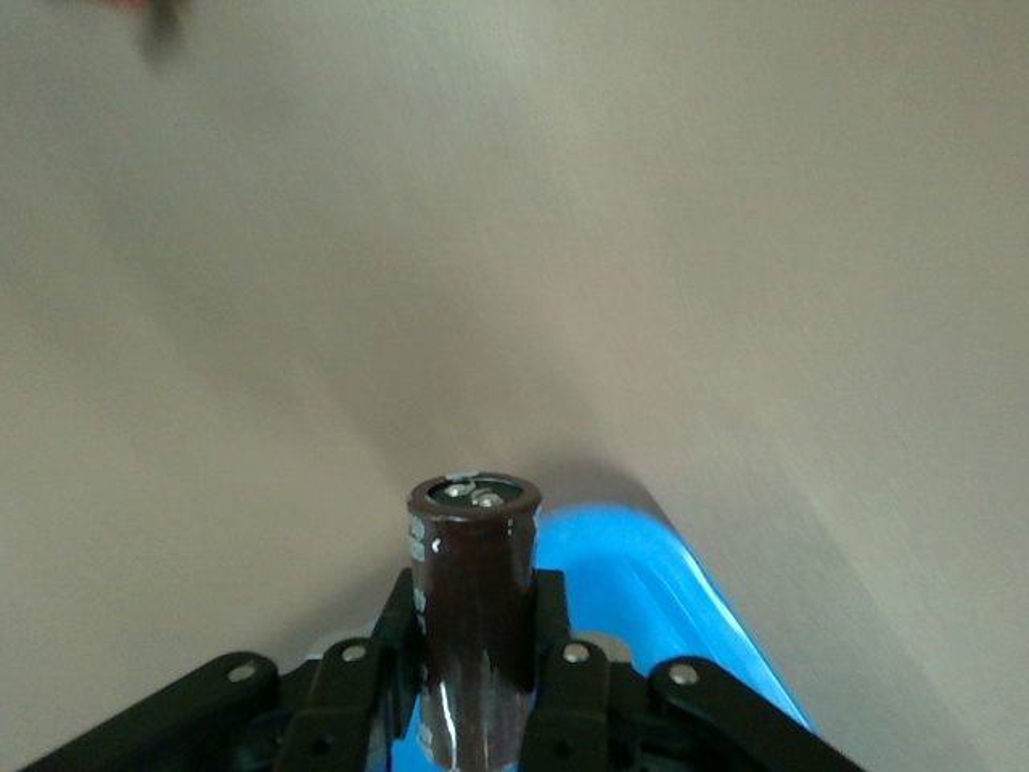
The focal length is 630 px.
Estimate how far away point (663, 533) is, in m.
0.201
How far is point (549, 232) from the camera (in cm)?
22.6
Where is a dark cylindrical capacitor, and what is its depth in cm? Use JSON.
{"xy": [473, 521], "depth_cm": 12.4}
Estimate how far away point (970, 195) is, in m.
0.207
